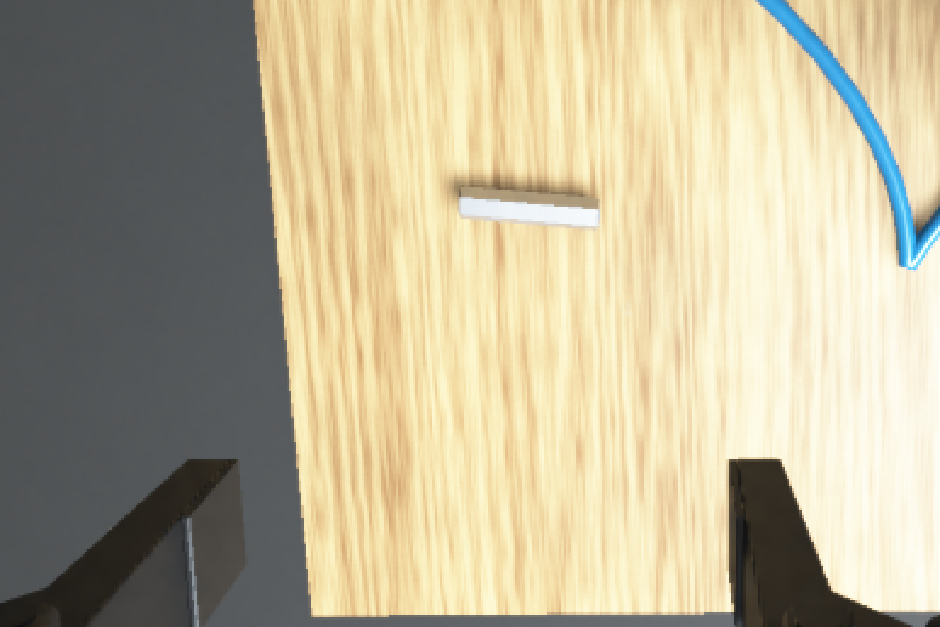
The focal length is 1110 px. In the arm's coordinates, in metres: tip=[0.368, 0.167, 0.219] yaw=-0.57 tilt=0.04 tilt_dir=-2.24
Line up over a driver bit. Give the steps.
Driver bit: at (530, 207)
Spot straight below the gripper: (579, 204)
Gap right in the image ~ -0.014 m
Gap up in the image ~ -0.001 m
Image right, in the arm's axes = (cos(yaw), sin(yaw)) = (cos(-0.57), sin(-0.57)) = (0.842, -0.540)
Image up, in the arm's axes = (-sin(yaw), cos(yaw)) = (0.540, 0.842)
Move = gap right * image right + gap up * image up = -0.014 * (0.842, -0.540) + (-0.001) * (0.540, 0.842) = (-0.012, 0.007) m
Target = tip + move = (0.368, 0.167) + (-0.012, 0.007) = (0.356, 0.174) m
Length of the move = sqrt((-0.012)**2 + 0.007**2) = 0.014 m
Lined up before moving (within 0.02 m)? 0.014 < 0.02, so yes
